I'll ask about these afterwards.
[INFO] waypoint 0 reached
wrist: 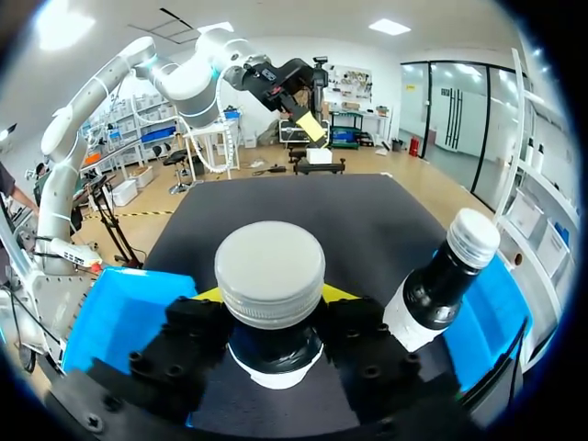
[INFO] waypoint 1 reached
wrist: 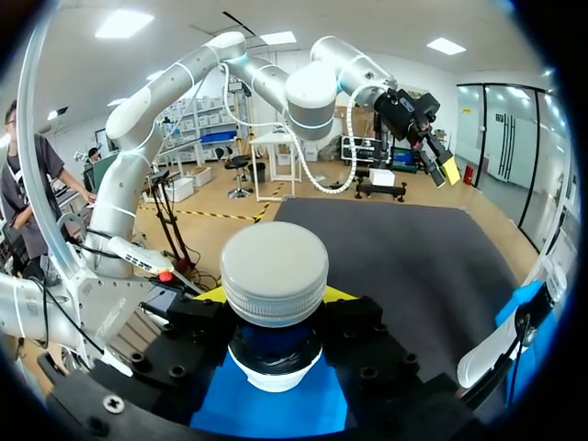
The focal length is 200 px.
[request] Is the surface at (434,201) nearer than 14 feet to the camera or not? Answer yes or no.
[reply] yes
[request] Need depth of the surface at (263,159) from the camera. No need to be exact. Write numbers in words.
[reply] twelve feet
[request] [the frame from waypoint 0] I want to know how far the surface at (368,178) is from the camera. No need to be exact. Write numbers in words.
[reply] two feet
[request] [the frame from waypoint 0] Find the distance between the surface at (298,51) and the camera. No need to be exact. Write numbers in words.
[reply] ten feet
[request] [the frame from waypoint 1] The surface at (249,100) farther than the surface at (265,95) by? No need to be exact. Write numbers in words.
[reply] eleven feet
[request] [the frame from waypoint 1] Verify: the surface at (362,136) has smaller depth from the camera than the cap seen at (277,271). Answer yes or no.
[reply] no
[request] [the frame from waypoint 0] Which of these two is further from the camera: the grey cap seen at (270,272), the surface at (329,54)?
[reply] the surface at (329,54)
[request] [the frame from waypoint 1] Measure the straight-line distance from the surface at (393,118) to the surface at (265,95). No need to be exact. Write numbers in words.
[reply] one foot
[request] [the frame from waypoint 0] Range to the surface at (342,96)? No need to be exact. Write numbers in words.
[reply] twelve feet
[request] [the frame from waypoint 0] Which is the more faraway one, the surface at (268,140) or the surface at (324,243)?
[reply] the surface at (268,140)
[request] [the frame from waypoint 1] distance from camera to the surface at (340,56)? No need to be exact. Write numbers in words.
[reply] one foot
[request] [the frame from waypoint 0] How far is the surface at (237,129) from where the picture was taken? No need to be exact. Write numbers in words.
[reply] twelve feet
